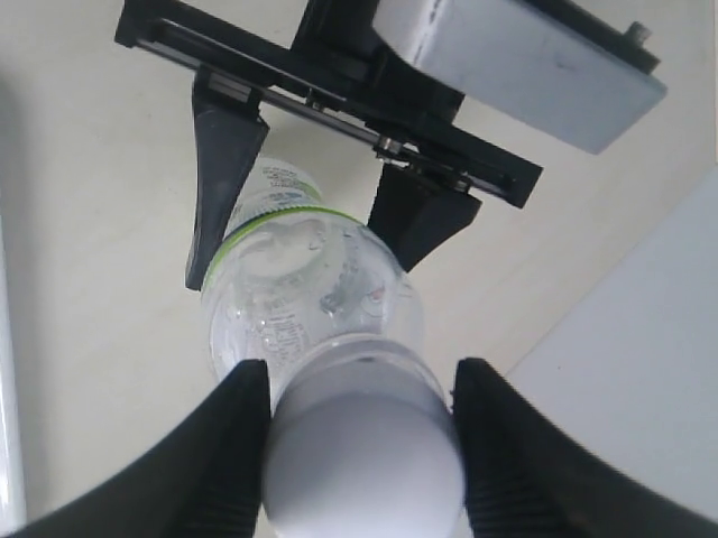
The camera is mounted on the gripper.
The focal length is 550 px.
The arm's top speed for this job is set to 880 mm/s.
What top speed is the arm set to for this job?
The arm's top speed is set to 880 mm/s.

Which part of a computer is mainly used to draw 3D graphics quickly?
The graphics card (GPU)

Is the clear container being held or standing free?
Held by a gripper

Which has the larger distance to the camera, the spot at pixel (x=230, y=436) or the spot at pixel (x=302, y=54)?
It's the spot at pixel (x=302, y=54).

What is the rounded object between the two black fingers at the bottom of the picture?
It is a smooth, round white cap.

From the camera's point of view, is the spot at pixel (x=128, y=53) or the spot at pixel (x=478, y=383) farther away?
The spot at pixel (x=128, y=53) is farther.

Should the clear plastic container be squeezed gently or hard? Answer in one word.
Gently

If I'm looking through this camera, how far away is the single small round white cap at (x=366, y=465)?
Estimated at 8.1 cm.

